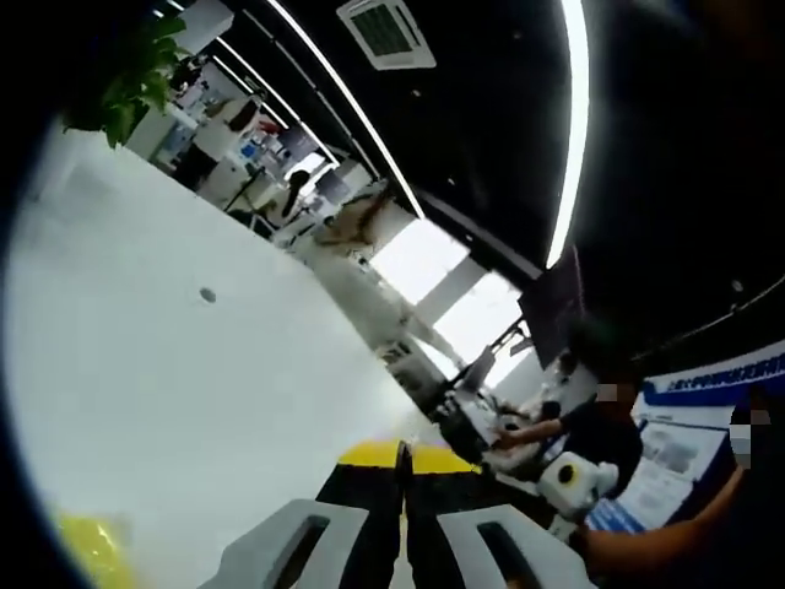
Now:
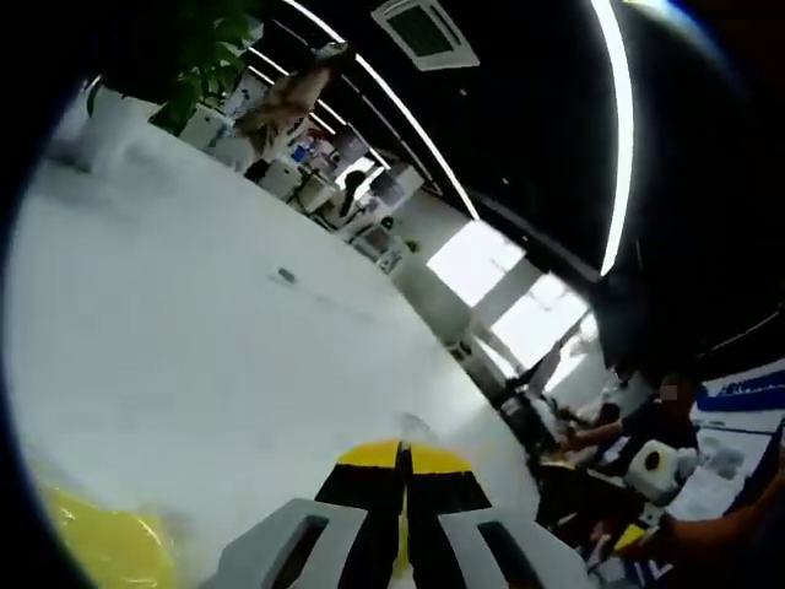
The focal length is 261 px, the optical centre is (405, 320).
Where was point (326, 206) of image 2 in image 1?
[270, 206]
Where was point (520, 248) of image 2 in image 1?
[464, 246]
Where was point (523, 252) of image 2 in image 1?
[467, 250]
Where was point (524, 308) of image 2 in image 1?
[467, 305]
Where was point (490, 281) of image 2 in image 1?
[433, 279]
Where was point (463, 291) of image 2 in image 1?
[405, 289]
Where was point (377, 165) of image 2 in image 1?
[326, 161]
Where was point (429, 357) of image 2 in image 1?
[355, 366]
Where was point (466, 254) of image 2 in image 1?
[410, 252]
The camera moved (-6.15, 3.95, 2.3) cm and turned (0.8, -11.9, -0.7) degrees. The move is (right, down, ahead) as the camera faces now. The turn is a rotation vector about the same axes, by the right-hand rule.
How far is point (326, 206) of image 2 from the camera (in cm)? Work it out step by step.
In image 1: (270, 206)
Lens distortion: too large to triangulate
Depth ~ 239.3 cm
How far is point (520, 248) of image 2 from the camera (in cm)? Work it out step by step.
In image 1: (464, 246)
Lens distortion: too large to triangulate
Depth ~ 491.9 cm
